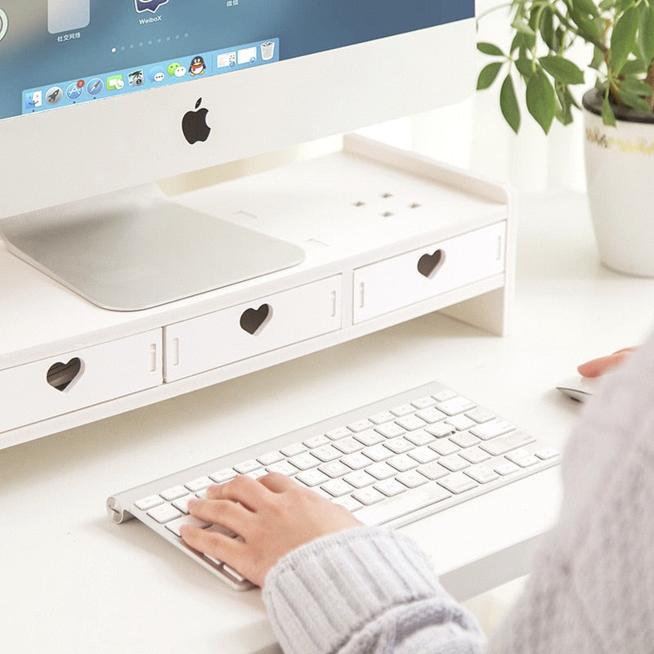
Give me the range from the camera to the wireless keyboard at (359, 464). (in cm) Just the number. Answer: 120.3
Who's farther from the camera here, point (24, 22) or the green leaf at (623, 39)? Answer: green leaf at (623, 39)
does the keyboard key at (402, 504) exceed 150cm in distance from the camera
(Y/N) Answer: N
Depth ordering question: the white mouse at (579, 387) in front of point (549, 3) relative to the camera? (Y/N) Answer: Y
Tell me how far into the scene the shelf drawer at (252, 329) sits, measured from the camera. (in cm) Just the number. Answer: 130.3
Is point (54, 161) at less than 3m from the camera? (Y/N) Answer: Y
